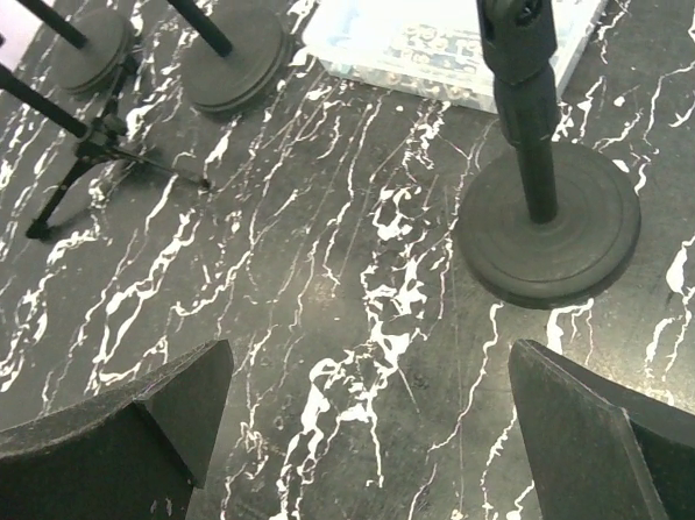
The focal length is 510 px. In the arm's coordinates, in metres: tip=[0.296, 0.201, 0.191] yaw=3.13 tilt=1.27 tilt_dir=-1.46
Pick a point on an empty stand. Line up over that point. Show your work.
Empty stand: at (546, 221)
Where the gripper would land: (477, 415)
Offset right in the picture ≈ 0.055 m
Offset up in the picture ≈ 0.108 m
Picture right, in the arm's axes = (cos(yaw), sin(yaw)) = (cos(3.13), sin(3.13)) = (-1.000, 0.012)
Picture up, in the arm's axes = (-sin(yaw), cos(yaw)) = (-0.012, -1.000)
Move = offset right × picture right + offset up × picture up = 0.055 × (-1.000, 0.012) + 0.108 × (-0.012, -1.000) = (-0.056, -0.107) m
Target = tip + move = (0.296, 0.201) + (-0.056, -0.107) = (0.240, 0.094) m
Distance to move = √((-0.056)² + (-0.107)²) = 0.121 m
Lined up before the move (within 0.02 m)? 0.121 ≥ 0.02, so no
